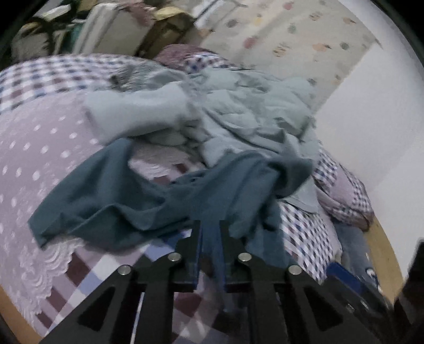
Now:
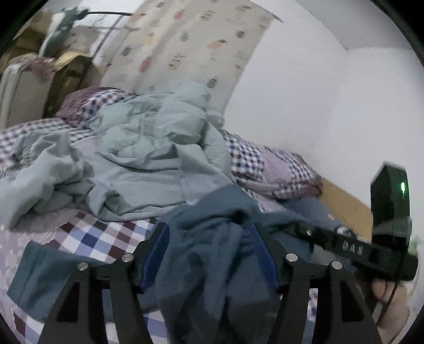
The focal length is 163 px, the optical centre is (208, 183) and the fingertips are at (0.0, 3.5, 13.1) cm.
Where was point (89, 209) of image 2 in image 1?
[201, 159]
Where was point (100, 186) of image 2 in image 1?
[218, 141]
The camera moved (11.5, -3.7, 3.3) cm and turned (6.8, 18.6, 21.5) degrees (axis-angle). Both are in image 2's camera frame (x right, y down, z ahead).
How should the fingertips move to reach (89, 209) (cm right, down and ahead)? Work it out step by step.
Match in image 1: (201, 159)
Lens distortion: too large to triangulate
Estimated depth ≈ 25.1 cm
Right of the camera ≈ -23.1 cm
Down from the camera ≈ 5.1 cm
From the fingertips = (right, down, depth) - fingertips = (-23.1, 5.1, 25.1) - (0.0, 3.5, 13.1) = (-23.1, 1.6, 12.0) cm
Between the fingers? no
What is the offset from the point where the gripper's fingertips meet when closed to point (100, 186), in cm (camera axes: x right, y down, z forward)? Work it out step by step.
Match in image 1: (218, 141)
Lens distortion: too large to triangulate
Estimated depth ≈ 27.5 cm
Right of the camera ≈ -21.6 cm
Down from the camera ≈ 0.7 cm
From the fingertips = (right, down, depth) - fingertips = (-21.6, 0.7, 27.5) - (0.0, 3.5, 13.1) = (-21.6, -2.8, 14.4) cm
Between the fingers? no
